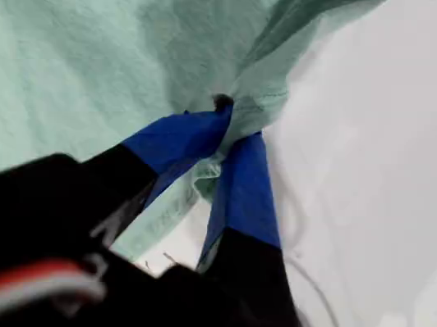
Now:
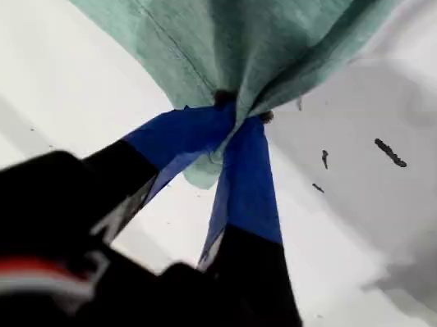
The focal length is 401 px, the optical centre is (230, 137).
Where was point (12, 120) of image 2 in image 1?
out of view
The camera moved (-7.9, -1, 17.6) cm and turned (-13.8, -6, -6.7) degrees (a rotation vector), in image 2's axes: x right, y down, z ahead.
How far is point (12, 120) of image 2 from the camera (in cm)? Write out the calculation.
In image 1: out of view, so can't triangulate
Estimated depth ≈ 25.5 cm
